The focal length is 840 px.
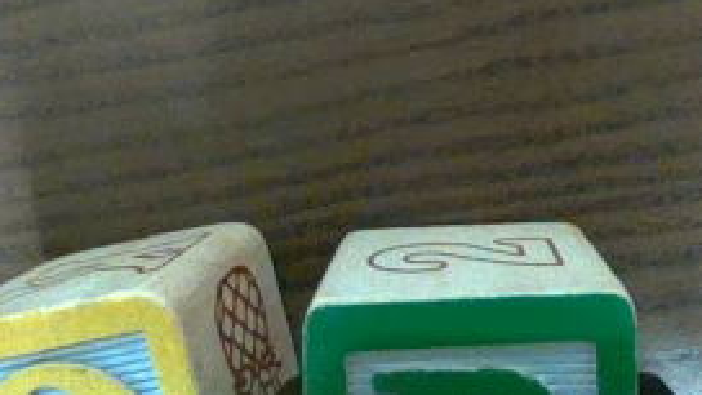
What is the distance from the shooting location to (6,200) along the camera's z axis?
11.6cm

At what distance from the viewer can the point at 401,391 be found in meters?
0.077

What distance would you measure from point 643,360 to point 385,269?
40 mm

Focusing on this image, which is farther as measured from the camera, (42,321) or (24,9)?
(24,9)

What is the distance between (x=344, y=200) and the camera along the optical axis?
0.108 meters

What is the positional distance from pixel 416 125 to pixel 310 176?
15 mm

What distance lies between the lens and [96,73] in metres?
0.111

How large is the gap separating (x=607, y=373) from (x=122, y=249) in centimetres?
6.2

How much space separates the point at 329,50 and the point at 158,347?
42 mm

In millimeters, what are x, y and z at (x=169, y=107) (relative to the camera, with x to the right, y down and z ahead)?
(-23, -12, 110)

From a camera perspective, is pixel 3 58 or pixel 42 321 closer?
pixel 42 321

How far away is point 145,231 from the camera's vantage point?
4.48 inches

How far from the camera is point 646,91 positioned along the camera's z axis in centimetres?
9.9

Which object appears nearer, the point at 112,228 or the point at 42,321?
the point at 42,321

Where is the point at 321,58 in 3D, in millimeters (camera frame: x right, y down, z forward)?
(-3, -18, 105)

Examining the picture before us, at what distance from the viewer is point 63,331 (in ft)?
0.274

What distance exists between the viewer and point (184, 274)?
8.9cm

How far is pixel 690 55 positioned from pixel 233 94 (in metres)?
0.057

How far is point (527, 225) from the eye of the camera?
0.334 ft

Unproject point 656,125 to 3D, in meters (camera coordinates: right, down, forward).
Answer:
(0.038, -0.009, 0.100)

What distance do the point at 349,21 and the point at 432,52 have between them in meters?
0.011
